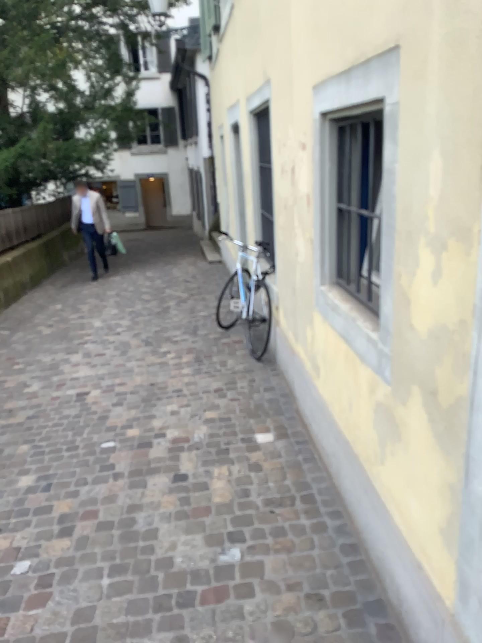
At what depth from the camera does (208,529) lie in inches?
91.7

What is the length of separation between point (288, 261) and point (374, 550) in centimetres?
217

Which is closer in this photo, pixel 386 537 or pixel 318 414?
pixel 386 537

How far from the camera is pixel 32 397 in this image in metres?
4.12

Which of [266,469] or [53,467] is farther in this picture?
[53,467]

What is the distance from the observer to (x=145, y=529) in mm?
2363

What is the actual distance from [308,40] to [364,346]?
1.59m

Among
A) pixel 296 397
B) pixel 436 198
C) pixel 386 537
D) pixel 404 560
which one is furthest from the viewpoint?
pixel 296 397

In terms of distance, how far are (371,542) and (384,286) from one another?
3.41 ft

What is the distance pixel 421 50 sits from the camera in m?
1.33

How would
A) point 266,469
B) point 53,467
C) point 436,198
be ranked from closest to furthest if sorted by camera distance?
point 436,198 → point 266,469 → point 53,467

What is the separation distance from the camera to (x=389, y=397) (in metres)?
1.74

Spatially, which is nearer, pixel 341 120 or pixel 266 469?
pixel 341 120

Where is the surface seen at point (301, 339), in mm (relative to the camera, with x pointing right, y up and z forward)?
(401, -161, 3420)

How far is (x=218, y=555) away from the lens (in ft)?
7.11

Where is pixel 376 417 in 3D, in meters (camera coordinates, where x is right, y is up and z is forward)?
(0.49, -0.37, 1.89)

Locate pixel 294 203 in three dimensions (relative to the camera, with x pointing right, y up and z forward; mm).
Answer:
(366, 755, 3562)

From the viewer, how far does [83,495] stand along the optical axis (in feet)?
8.79

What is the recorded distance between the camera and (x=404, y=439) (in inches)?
64.9

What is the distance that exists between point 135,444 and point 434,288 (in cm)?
232

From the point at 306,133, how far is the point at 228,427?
1.80 m

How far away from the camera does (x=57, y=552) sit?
89.2 inches

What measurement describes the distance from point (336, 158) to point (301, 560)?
66.6 inches
